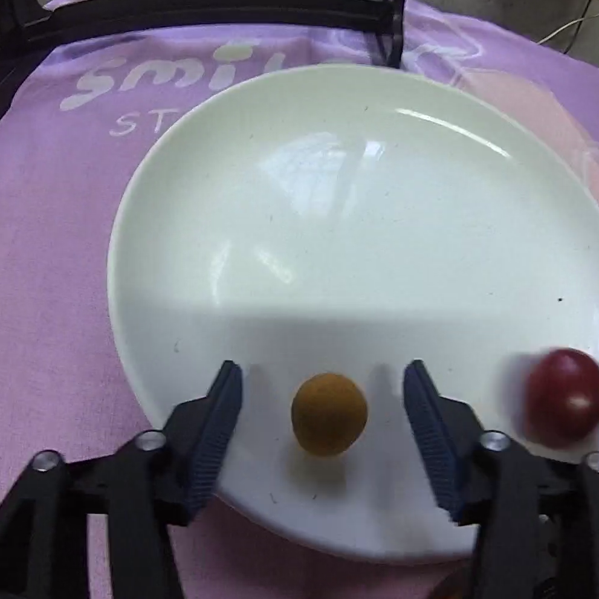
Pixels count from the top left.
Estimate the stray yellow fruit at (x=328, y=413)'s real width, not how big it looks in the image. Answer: approximately 0.024 m
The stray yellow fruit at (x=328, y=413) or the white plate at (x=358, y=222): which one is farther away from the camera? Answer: the white plate
